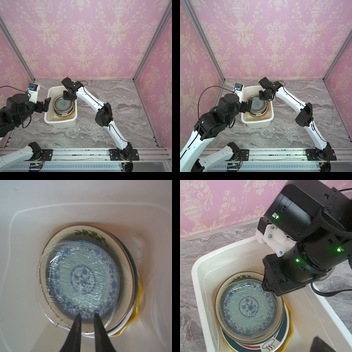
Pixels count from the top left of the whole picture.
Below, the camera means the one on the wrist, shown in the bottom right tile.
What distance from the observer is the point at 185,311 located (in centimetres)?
48.0

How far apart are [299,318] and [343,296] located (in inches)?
7.18

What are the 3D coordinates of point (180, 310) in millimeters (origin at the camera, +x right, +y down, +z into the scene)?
(-274, 135, 479)

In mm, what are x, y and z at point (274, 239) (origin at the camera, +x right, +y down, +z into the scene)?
(12, -48, 308)

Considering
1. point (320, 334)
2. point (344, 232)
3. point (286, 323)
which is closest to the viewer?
point (344, 232)

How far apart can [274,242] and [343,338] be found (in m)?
0.189

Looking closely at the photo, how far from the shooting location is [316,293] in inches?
13.55

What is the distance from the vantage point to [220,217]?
0.666 metres

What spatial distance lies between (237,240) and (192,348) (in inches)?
15.42

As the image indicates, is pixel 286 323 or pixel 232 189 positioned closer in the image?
pixel 286 323

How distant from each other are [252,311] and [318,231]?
0.946ft

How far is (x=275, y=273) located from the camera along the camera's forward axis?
0.283 m

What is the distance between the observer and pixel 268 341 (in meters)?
0.404

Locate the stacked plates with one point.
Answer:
(248, 308)

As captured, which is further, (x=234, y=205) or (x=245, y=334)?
(x=234, y=205)

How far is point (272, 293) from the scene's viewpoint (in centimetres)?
45.8

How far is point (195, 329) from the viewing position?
1.493ft

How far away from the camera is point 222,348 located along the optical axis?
14.85 inches
